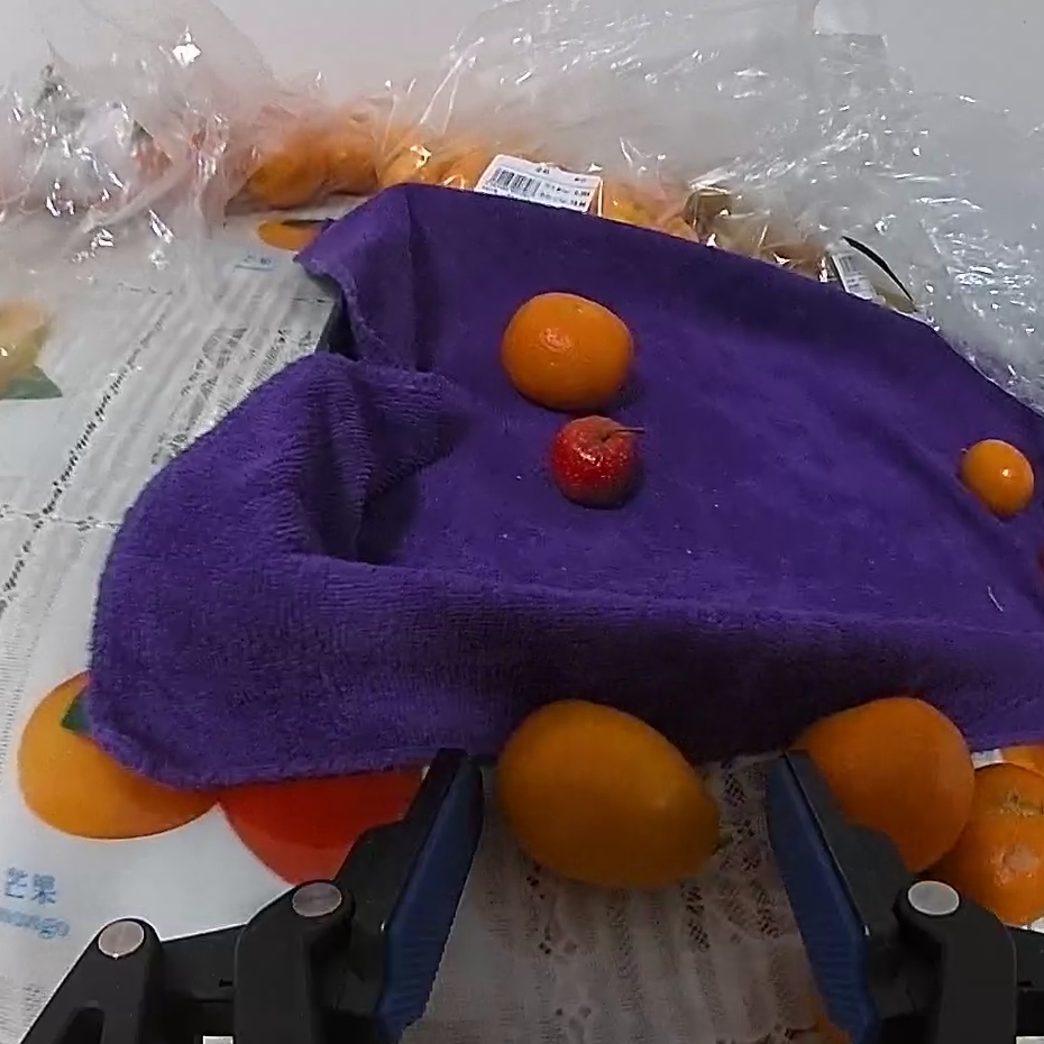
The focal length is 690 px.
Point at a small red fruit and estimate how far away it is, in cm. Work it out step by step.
Location: (595, 459)
Opposite edges: (578, 503), (607, 418)
Span in pixels = √((607 - 578)² + (503 - 418)²) = 90 px
Physical span ≈ 2.4 cm
Depth = focal length × physical span / span in pixels = 690 × 2.4 / 90 = 18.4 cm
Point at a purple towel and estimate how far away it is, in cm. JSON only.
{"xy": [750, 530], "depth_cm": 20.2}
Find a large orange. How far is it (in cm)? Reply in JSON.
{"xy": [604, 811], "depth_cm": 10.9}
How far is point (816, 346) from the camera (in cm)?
29.9
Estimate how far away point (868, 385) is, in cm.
30.4
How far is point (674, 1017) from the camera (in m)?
0.11
